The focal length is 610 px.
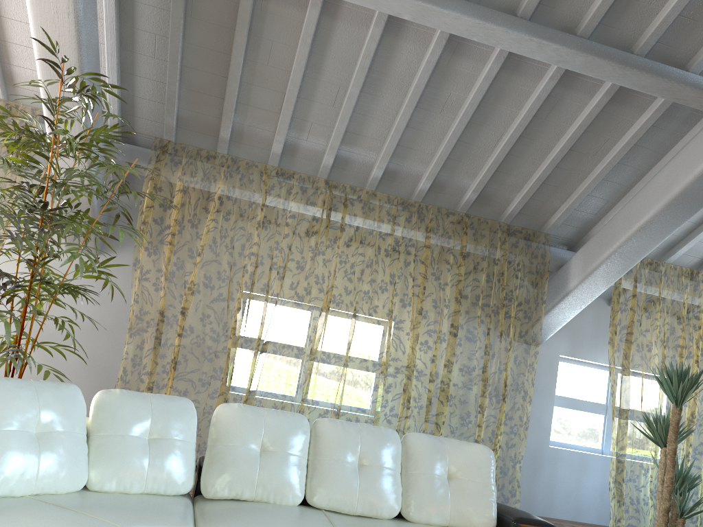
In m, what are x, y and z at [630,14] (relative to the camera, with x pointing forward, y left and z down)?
(3.88, -1.78, -1.59)

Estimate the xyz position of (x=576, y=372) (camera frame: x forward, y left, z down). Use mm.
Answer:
(6490, -2397, 1167)

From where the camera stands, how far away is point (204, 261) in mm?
10798

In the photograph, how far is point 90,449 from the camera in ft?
8.29

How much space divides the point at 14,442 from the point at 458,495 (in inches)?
77.7

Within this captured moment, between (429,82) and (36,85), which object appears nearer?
(36,85)

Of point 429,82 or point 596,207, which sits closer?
point 429,82

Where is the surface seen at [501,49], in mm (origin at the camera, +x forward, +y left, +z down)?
(4071, -1003, -1430)

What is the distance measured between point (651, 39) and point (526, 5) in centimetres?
87

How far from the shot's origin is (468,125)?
4.69 metres

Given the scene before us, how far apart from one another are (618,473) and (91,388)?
13.3 meters

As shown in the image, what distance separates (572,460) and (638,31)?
4164 millimetres

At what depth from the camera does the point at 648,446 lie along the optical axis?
10576mm

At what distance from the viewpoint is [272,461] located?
110 inches

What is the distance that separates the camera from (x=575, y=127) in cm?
457

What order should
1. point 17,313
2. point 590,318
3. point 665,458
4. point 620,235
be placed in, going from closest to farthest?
point 665,458, point 620,235, point 17,313, point 590,318

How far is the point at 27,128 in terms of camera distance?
11.0ft

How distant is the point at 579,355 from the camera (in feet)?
20.8

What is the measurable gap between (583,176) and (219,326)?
22.6 feet

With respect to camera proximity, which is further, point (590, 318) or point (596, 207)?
point (590, 318)

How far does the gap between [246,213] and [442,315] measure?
402cm

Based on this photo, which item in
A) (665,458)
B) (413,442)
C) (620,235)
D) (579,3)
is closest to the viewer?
(413,442)

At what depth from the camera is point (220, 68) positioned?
4.40 meters
